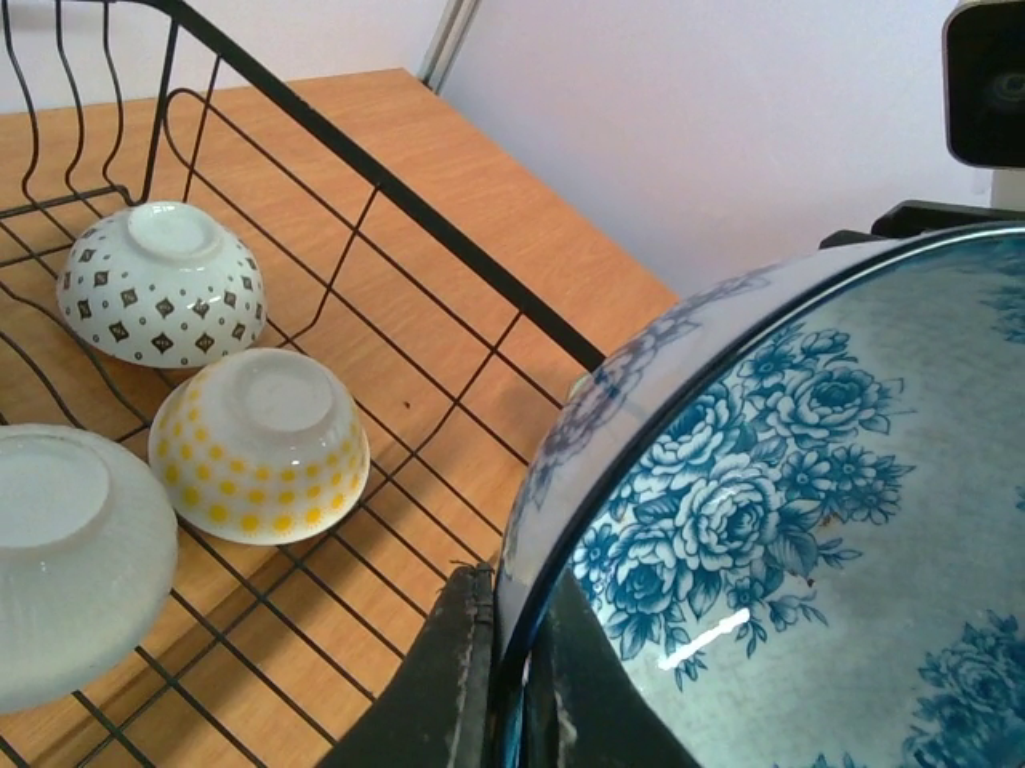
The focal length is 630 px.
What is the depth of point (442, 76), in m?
0.86
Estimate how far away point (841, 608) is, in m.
0.14
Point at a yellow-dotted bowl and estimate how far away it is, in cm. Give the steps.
Position in the image: (258, 440)
Opposite edges: (212, 365), (311, 535)
Span in pixels = sqrt((311 - 212)^2 + (535 - 365)^2) = 197 px
True span: about 10.4 cm
Depth = focal length * true span / span in pixels = 630 * 10.4 / 197 = 33.3 cm
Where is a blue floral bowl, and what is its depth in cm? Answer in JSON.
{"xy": [777, 495], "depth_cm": 13.1}
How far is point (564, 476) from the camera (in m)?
0.08
